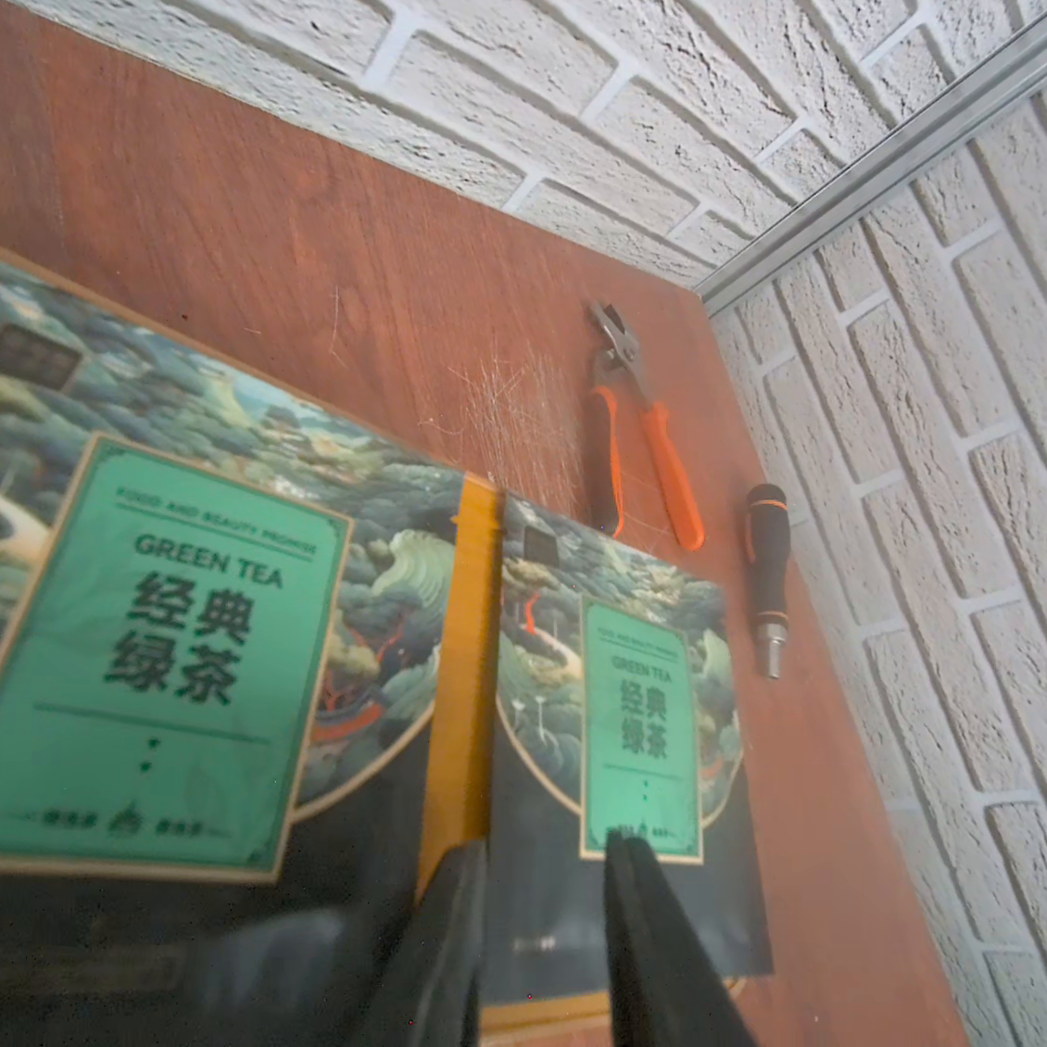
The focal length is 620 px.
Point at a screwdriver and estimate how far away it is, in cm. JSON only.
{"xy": [765, 504], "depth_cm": 50.7}
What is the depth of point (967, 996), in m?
0.546
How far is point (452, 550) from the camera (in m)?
0.121
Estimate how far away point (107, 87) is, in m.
0.274
